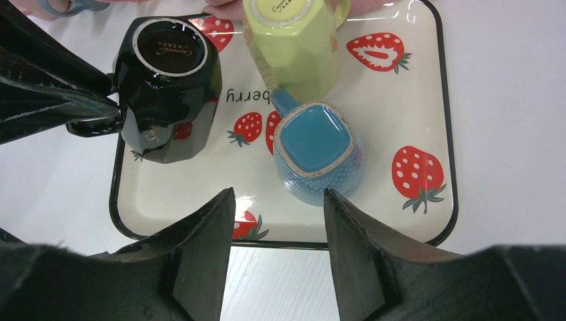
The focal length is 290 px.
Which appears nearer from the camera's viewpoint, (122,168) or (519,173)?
(519,173)

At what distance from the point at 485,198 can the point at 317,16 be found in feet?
0.720

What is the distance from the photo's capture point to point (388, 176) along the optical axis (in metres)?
0.281

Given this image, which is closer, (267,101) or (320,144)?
(320,144)

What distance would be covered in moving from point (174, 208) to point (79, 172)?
142 millimetres

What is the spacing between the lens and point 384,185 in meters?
0.280

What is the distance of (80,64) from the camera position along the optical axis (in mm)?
182

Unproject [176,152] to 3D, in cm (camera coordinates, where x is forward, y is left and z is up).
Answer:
(24.6, 9.0, 0.8)

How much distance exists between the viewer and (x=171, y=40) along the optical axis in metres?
0.190

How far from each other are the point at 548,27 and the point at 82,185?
533mm

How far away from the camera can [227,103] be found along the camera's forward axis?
33.0cm

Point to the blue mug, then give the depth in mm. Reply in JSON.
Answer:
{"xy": [317, 148], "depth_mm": 195}

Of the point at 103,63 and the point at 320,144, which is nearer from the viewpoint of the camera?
the point at 320,144

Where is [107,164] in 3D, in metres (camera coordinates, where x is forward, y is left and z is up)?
(0.346, 0.210, -0.003)

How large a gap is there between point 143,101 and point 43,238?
282 mm

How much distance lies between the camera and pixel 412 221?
0.881 ft

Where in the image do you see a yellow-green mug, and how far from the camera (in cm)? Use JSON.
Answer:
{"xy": [294, 40], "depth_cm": 21.4}

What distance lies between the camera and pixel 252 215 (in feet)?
0.980

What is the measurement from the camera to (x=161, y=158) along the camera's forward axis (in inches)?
9.93

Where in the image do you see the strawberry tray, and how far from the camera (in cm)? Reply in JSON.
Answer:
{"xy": [200, 194], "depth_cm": 31.4}
